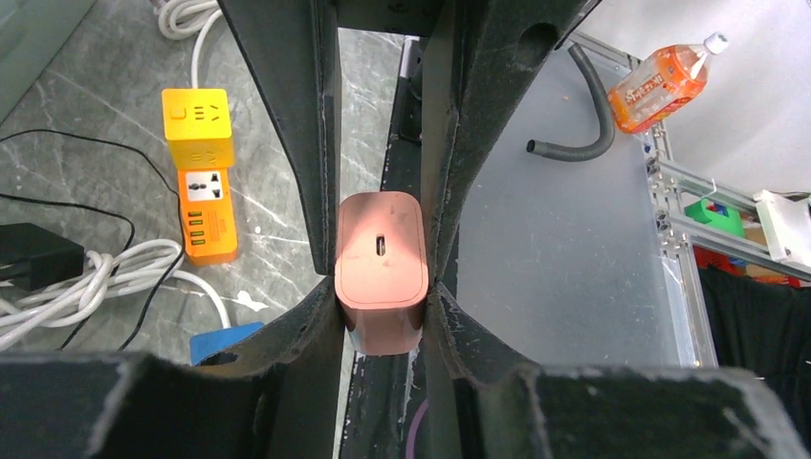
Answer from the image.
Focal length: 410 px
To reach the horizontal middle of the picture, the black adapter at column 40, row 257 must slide right.
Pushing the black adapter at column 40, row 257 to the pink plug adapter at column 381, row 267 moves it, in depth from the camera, closer
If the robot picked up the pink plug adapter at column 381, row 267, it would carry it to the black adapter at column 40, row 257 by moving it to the left in the frame.
